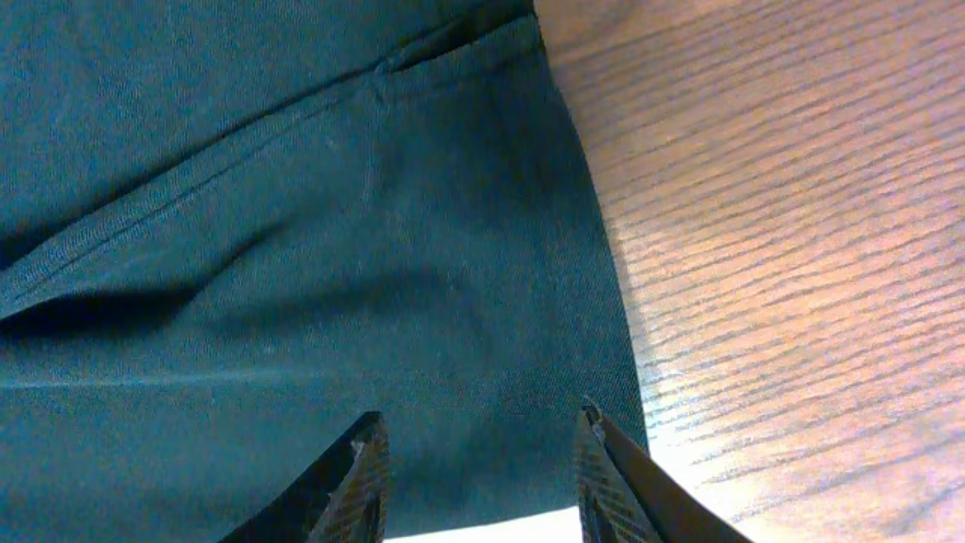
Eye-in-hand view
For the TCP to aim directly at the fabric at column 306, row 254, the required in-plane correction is 5.6 cm to the left and 0.9 cm up.
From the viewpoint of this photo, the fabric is 15.9 cm away.
